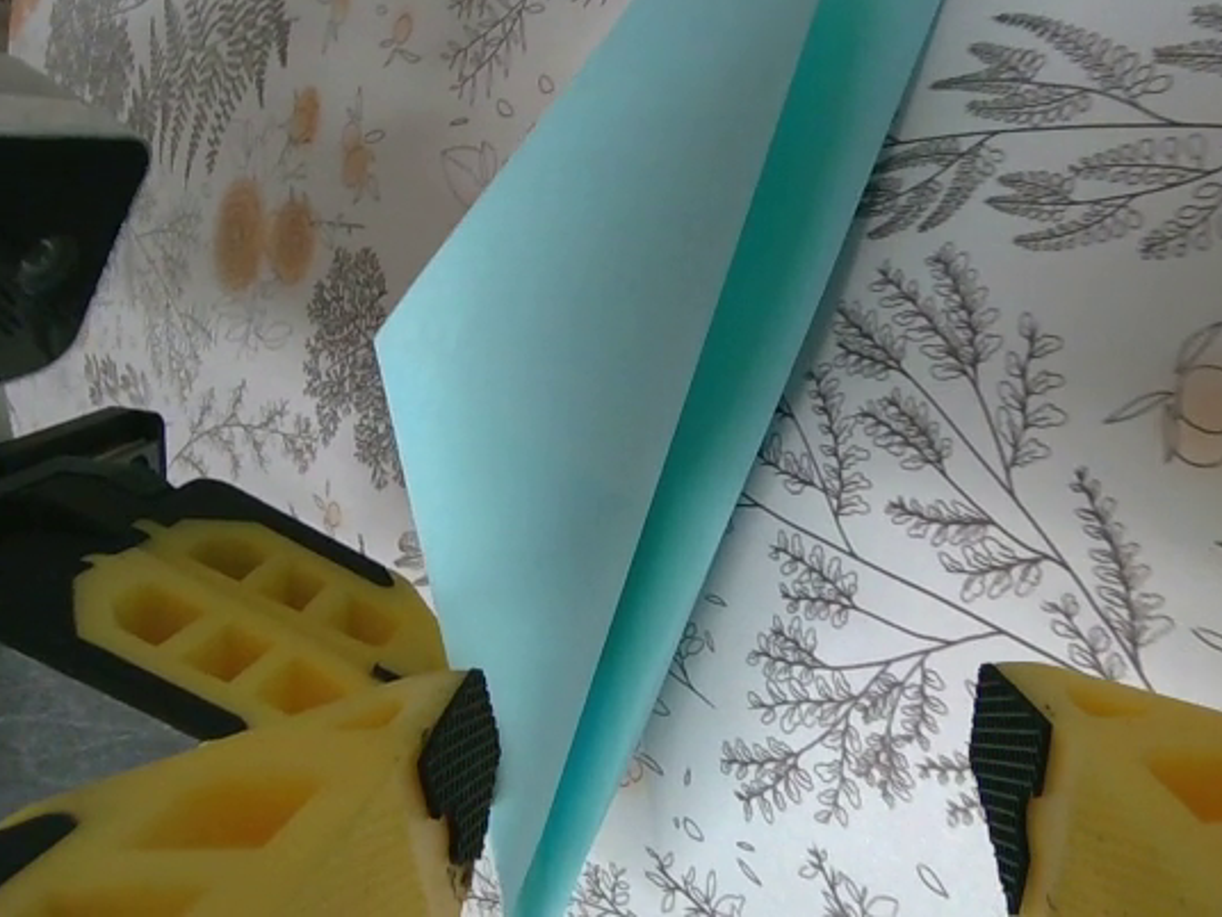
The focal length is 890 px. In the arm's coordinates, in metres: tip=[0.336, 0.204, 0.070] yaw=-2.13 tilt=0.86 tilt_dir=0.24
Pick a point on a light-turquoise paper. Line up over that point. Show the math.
Light-turquoise paper: pixel (589, 352)
Where the gripper would land: (969, 628)
Gap right in the picture ≈ -0.025 m
Gap up in the picture ≈ 0.040 m
Picture right, in the arm's axes = (cos(yaw), sin(yaw)) = (cos(-2.13), sin(-2.13)) = (-0.531, -0.848)
Picture up, in the arm's axes = (-sin(yaw), cos(yaw)) = (0.848, -0.531)
Move = gap right × picture right + gap up × picture up = -0.025 × (-0.531, -0.848) + 0.040 × (0.848, -0.531) = (0.047, 0.000) m
Goal = tip + move = (0.336, 0.204) + (0.047, 0.000) = (0.383, 0.204) m
Distance to move = √(0.047² + 0.000²) = 0.047 m
Lined up before moving (within 0.02 m)? 0.047 ≥ 0.02, so no
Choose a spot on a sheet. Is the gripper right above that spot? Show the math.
Sheet: pixel (1111, 425)
Where the gripper would land: (969, 628)
Gap right in the picture ≈ 0.023 m
Gap up in the picture ≈ 0.030 m
Picture right, in the arm's axes = (cos(yaw), sin(yaw)) = (cos(-2.13), sin(-2.13)) = (-0.531, -0.848)
Picture up, in the arm's axes = (-sin(yaw), cos(yaw)) = (0.848, -0.531)
Move = gap right × picture right + gap up × picture up = 0.023 × (-0.531, -0.848) + 0.030 × (0.848, -0.531) = (0.013, -0.035) m
Goal = tip + move = (0.336, 0.204) + (0.013, -0.035) = (0.349, 0.169) m
Distance to move = √(0.013² + (-0.035)²) = 0.037 m
Lined up (within 0.02 m)? 0.037 ≥ 0.02, so no
